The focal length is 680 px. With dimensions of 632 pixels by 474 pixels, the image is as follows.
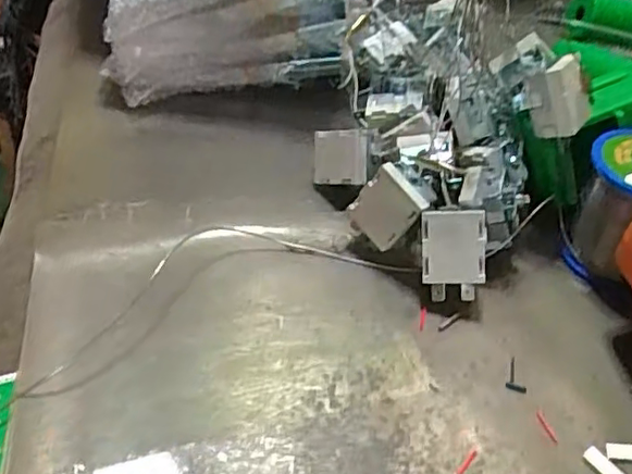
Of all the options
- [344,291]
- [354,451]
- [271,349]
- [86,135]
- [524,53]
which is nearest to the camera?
[354,451]

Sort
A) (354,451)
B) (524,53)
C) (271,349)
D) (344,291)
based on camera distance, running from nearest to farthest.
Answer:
(354,451) < (271,349) < (344,291) < (524,53)

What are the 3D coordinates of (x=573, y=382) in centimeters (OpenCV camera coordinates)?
(12.0, 6.8, 31.3)

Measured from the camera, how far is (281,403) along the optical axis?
289 mm

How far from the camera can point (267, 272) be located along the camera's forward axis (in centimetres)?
34.3

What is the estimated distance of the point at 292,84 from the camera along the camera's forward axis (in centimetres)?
47.4

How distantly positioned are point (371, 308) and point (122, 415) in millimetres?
124

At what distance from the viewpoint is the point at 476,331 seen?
1.082 ft

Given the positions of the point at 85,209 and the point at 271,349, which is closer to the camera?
the point at 271,349

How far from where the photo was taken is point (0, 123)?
104.3 centimetres

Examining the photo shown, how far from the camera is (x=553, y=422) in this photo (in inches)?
11.60

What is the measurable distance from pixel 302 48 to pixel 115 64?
0.119 metres

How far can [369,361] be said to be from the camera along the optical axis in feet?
1.009

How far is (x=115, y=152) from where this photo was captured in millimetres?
417

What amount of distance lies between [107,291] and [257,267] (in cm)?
7.3

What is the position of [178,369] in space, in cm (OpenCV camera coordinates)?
(-6.1, 5.9, 30.4)

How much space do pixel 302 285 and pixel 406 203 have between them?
65 millimetres

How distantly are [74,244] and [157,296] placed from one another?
51 mm

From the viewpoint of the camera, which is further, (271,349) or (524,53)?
(524,53)

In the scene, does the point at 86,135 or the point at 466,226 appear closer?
the point at 466,226

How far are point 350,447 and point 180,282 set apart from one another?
119 mm

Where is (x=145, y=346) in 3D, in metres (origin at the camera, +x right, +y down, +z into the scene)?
(-0.078, 0.050, 0.312)

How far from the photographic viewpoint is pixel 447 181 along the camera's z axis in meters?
0.358
